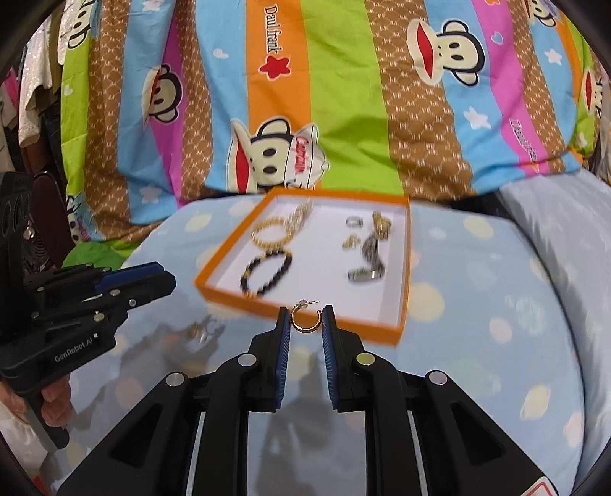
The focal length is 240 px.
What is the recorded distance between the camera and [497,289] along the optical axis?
19.7cm

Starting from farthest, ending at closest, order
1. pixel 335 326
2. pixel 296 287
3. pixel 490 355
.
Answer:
pixel 296 287
pixel 490 355
pixel 335 326

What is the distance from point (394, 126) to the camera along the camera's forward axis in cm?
37.4

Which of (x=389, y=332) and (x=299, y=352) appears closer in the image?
(x=389, y=332)

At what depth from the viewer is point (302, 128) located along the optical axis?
16.63 inches

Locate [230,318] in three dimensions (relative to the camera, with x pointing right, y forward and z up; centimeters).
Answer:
(-7.8, 22.8, -6.4)

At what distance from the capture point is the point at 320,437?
0.445 feet

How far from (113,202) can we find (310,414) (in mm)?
653

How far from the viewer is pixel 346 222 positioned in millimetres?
320

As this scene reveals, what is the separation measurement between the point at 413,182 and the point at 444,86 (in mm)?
247

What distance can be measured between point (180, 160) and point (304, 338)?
22.39 inches

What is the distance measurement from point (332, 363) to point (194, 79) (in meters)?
0.686

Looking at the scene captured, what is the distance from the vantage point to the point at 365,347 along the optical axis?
0.186m

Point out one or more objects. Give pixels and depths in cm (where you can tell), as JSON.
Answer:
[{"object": "watch", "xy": [371, 248], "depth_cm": 26.6}, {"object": "black bead bracelet", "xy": [265, 273]}, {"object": "ring", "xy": [353, 221]}, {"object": "striped cartoon quilt", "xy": [306, 95], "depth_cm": 40.0}, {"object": "gold chain bracelet", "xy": [269, 233]}]

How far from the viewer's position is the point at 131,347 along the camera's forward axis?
8.25 inches

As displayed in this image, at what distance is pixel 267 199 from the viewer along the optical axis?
35.2cm

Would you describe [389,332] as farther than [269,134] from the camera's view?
No

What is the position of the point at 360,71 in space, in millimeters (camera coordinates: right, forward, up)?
(109, 362, 377)
